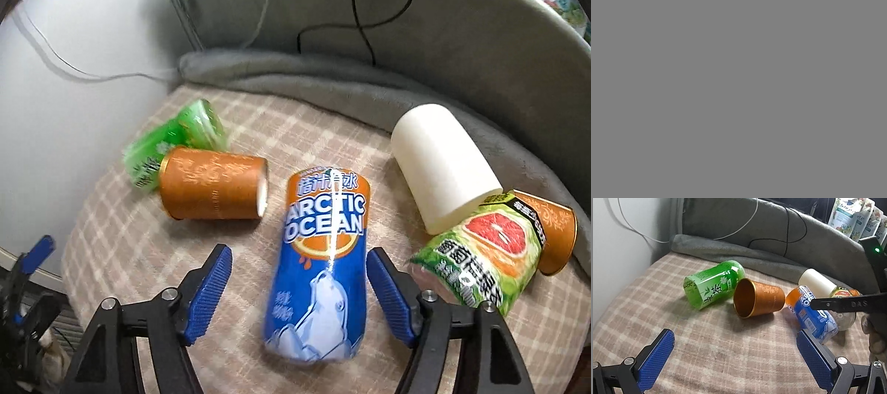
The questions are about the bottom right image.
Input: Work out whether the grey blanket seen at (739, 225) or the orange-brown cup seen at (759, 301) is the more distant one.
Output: It would be the grey blanket.
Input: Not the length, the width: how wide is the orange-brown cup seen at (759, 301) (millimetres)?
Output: 58mm wide.
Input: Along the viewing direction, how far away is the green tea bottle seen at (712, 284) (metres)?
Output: Estimated at 0.241m.
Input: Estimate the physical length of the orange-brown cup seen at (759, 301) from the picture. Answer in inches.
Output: Roughly 3.8in.
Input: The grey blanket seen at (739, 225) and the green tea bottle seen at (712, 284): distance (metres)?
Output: Around 0.231m, point to point.
